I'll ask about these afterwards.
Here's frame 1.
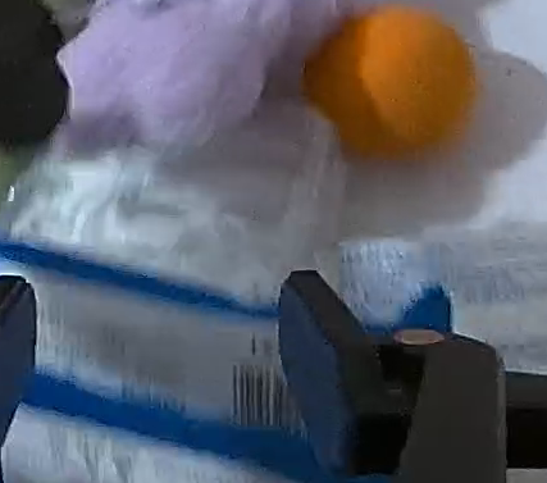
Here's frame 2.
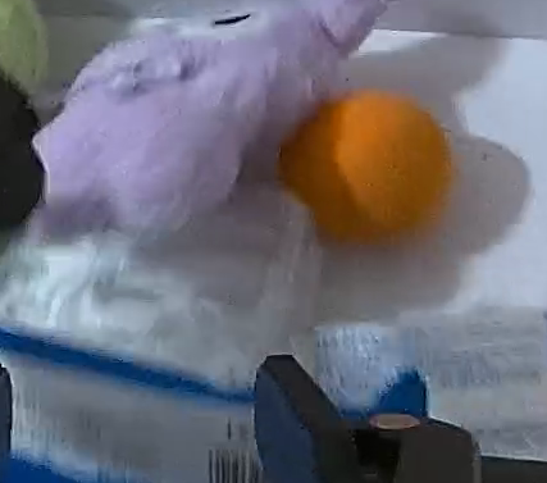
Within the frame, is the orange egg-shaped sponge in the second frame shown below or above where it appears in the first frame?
Below.

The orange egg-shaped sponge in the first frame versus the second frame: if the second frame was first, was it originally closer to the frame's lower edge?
Yes.

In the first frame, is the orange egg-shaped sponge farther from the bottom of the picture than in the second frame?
Yes.

